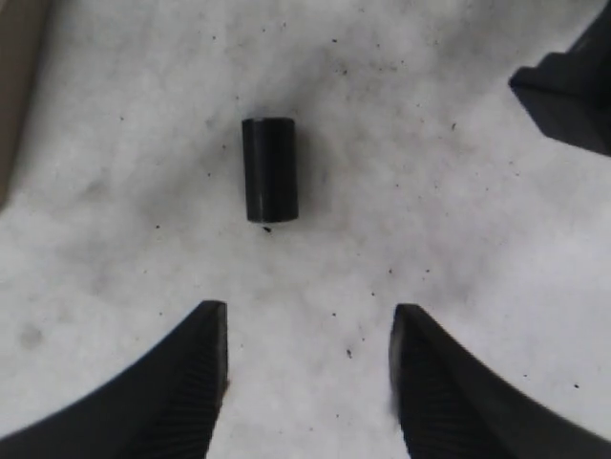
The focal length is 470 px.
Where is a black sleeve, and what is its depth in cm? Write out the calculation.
Location: (269, 169)
Edge pixels: (268, 117), (273, 221)
Size in the image = sqrt((273 - 268)**2 + (221 - 117)**2) = 104 px
Real size ~ 3.2 cm
Distance from the camera = focal length * real size / size in the image = 470 * 3.2 / 104 = 14.5 cm
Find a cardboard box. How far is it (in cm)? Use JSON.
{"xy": [17, 86], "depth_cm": 14.8}
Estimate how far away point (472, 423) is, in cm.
7.0
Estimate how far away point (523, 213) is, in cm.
17.4
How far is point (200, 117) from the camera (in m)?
0.156
